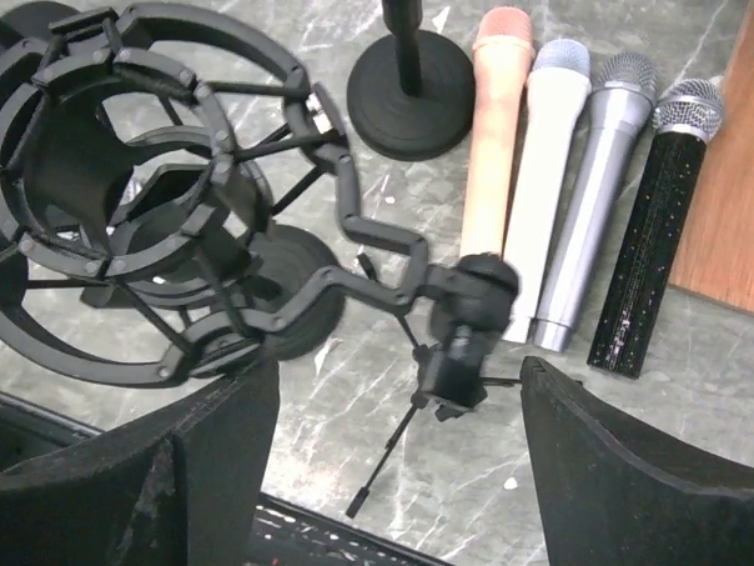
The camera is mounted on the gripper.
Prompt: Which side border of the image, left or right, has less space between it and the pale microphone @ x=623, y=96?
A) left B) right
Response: B

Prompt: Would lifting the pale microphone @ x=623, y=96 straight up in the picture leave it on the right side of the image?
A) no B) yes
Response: B

